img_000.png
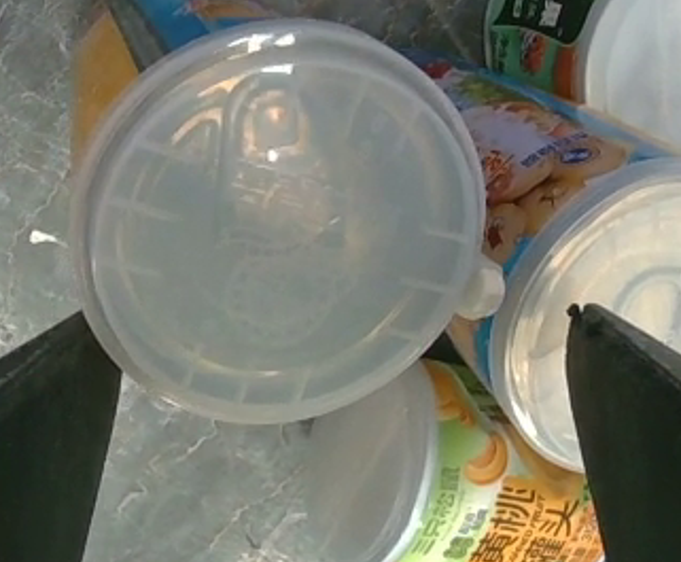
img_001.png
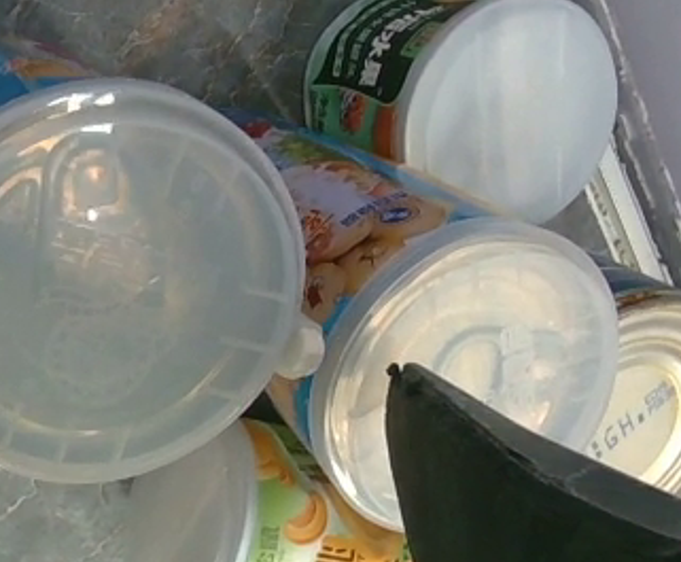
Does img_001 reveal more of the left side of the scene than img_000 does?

No

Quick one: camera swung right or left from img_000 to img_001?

Right

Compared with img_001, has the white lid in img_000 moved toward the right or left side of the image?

Right

